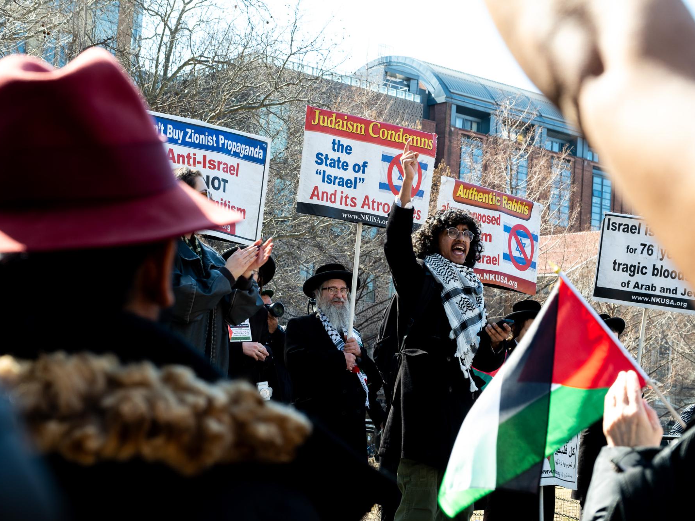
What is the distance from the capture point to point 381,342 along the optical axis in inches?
216

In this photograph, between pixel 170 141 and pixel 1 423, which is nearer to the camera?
pixel 1 423

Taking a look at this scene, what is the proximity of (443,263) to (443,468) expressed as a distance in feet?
4.34

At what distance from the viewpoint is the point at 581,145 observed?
162 feet

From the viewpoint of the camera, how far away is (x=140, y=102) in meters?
1.06

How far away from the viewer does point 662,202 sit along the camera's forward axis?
41cm

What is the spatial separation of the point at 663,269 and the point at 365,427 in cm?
463

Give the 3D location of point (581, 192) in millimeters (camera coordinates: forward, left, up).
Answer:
(50117, -14463, 4207)

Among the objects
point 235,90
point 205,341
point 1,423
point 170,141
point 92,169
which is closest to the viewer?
point 1,423

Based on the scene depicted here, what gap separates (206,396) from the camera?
882 mm

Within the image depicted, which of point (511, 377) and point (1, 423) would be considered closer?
point (1, 423)

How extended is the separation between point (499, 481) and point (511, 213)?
349 inches

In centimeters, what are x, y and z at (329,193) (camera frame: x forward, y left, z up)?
(763, 17, 64)

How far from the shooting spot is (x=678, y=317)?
27199mm

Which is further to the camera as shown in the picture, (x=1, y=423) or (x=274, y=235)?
(x=274, y=235)

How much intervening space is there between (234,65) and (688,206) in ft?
56.1

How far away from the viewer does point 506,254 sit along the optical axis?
1073 cm

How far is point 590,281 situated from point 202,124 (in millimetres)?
20302

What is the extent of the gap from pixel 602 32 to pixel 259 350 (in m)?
5.79

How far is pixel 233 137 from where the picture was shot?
720cm

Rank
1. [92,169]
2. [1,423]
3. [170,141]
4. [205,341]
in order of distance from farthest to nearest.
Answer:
[170,141] → [205,341] → [92,169] → [1,423]

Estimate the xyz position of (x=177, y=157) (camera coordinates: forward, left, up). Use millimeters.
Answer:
(6994, 1470, 895)

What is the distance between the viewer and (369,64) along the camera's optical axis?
26323mm
